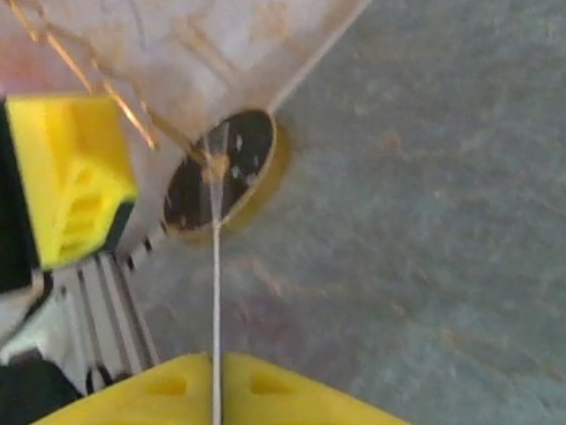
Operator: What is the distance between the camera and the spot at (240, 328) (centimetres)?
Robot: Approximately 51.3 cm.
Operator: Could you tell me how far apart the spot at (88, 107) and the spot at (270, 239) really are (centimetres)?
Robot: Approximately 38.6 cm.
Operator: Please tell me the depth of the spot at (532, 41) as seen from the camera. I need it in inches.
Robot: Approximately 18.5 in.
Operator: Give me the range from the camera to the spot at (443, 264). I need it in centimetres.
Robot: Approximately 41.9 cm.
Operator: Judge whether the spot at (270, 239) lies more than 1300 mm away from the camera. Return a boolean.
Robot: False
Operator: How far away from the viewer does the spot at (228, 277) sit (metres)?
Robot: Approximately 0.556 m.
